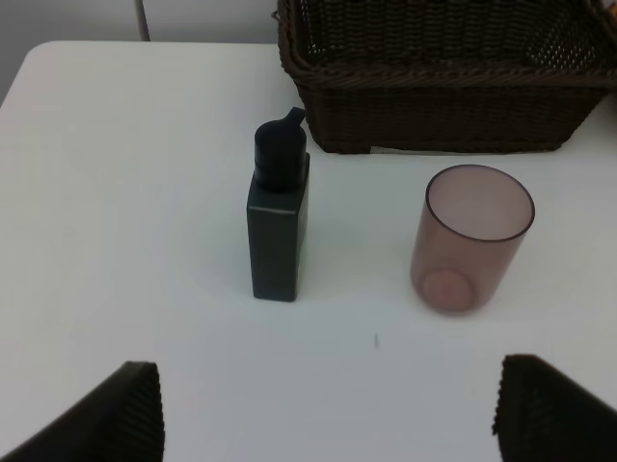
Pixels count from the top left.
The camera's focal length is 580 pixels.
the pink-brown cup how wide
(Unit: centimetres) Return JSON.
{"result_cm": 6.3}
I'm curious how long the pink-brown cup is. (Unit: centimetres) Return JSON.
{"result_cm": 10.9}
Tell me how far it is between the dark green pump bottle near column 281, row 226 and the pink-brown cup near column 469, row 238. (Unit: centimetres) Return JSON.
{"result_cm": 11.7}
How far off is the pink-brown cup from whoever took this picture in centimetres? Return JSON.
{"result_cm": 35.8}
